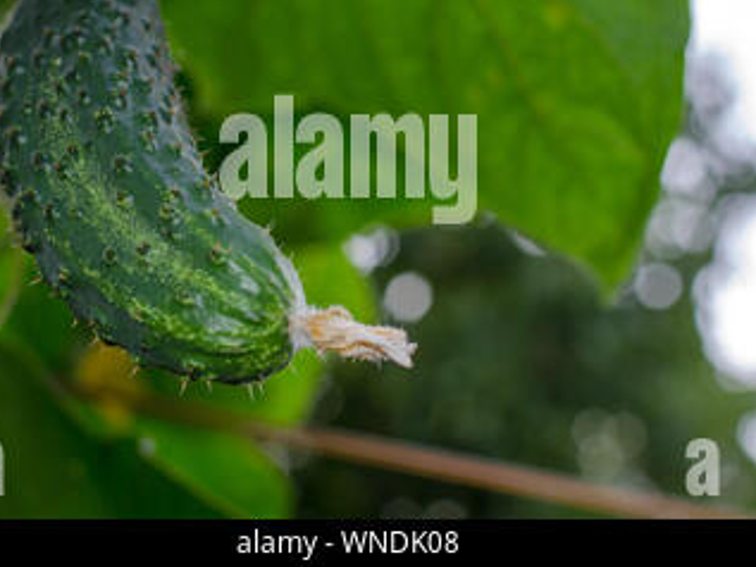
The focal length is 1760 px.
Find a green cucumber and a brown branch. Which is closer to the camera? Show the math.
Green cucumber: pixel (141, 187), depth ≈ 34.4 cm
Brown branch: pixel (420, 460), depth ≈ 48.0 cm
Comparison: 34.4 < 48.0
Closer: green cucumber
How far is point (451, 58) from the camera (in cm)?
53.0
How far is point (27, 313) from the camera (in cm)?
61.1
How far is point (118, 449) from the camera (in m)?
0.468
